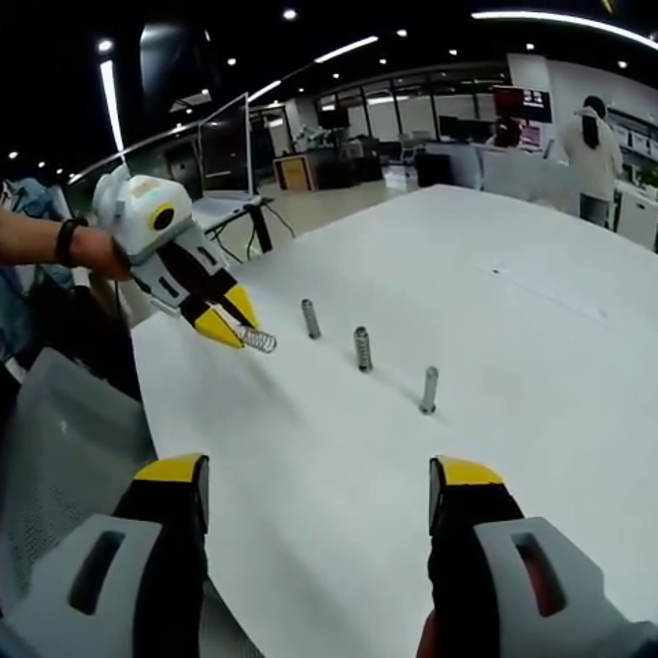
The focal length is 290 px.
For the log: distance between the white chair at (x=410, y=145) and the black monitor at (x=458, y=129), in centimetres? ~104.6 centimetres
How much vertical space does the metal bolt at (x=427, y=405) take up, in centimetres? ~5.5 centimetres
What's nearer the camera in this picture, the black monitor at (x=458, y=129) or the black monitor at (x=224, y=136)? The black monitor at (x=224, y=136)
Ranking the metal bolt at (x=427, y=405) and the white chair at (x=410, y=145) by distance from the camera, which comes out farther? The white chair
